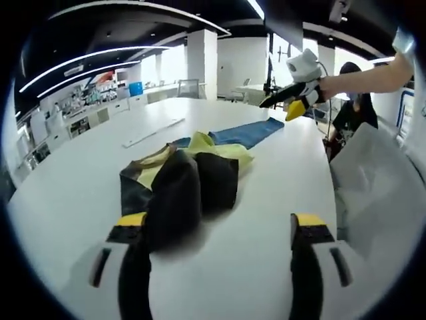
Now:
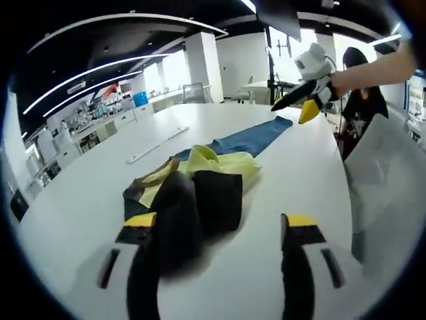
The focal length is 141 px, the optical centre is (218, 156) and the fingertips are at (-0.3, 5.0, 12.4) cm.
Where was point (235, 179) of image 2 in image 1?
[233, 163]
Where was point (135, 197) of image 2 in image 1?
[133, 177]
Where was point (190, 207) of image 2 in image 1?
[192, 184]
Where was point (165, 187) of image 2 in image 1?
[166, 167]
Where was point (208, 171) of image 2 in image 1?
[208, 153]
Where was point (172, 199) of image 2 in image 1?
[175, 175]
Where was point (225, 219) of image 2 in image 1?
[222, 198]
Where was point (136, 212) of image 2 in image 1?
[133, 190]
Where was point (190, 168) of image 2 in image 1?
[191, 150]
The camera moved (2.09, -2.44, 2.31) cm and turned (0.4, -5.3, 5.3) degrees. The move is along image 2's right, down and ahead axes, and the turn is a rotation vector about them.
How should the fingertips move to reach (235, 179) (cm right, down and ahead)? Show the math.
Same point in image 1: (233, 163)
Lens distortion: small
With the camera's turn undone = (233, 163) rotated by (-0.4, 5.3, -5.3) degrees = (247, 162)
Disparity in y = 162 - 179 = -17 px
Pixels from centre = 162 - 156 = 6 px
Depth = (focal length * move down - pixels from centre * move ahead) / disparity = (141 * (-2.44) - 6 * 2.31) / (-17) = (-344.04 - 13.86) / (-17) = -357.9 / (-17) = 21.1 cm
Right of the camera = (x - centre x) * depth / focal length = (235 - 218) * 21.1 / 141 = 2.5 cm
Down from the camera = (y - centre y) * depth / focal length = (179 - 156) * 21.1 / 141 = 3.4 cm
From the fingertips = (right, down, depth) - fingertips = (2.5, 3.4, 21.1) - (-0.3, 5.0, 12.4) = (2.8, -1.6, 8.7) cm
If I closed now, would that point be between the fingertips? no
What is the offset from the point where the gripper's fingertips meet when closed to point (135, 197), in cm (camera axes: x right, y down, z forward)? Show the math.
Same point in image 1: (133, 177)
Lens distortion: too large to triangulate
Depth ~ 25.3 cm
Right of the camera ~ -17.8 cm
Down from the camera ~ 8.7 cm
From the fingertips = (right, down, depth) - fingertips = (-17.8, 8.7, 25.3) - (-0.3, 5.0, 12.4) = (-17.5, 3.7, 12.9) cm
If I closed now, would that point be between the fingertips? no
